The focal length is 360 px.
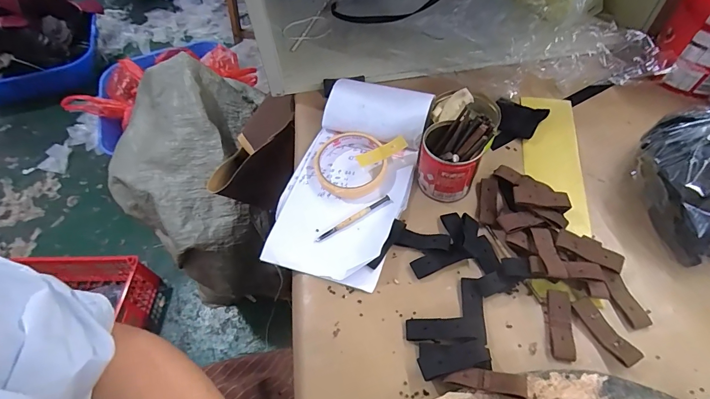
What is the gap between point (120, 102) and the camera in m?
1.500

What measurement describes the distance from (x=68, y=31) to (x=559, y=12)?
7.559 ft

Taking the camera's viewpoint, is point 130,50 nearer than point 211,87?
No

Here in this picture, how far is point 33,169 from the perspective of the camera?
1.584 meters

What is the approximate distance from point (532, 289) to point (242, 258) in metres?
0.658

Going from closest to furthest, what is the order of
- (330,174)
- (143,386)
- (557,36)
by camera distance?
(143,386) → (330,174) → (557,36)

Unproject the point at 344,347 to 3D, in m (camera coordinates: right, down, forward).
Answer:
(-0.010, 0.136, 0.336)

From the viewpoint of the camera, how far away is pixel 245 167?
2.134 feet

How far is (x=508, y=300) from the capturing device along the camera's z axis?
0.357m

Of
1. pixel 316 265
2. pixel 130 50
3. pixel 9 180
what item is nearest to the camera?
pixel 316 265

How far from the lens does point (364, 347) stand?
336mm

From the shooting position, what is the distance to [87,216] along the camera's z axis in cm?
140.0

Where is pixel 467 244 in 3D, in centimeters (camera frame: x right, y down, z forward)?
(11.1, 4.4, 36.0)

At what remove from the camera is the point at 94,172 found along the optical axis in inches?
61.76

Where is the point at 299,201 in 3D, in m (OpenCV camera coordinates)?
(-0.065, 0.003, 0.432)

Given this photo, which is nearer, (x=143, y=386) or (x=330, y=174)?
(x=143, y=386)

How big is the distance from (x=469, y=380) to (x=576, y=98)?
434 mm

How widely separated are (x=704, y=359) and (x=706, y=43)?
0.387 metres

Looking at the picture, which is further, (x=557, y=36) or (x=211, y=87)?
(x=211, y=87)

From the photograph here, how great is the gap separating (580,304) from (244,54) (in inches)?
73.29

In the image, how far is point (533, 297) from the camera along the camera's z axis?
0.357m

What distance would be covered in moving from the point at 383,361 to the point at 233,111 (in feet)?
2.622

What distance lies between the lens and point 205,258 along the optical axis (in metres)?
0.831
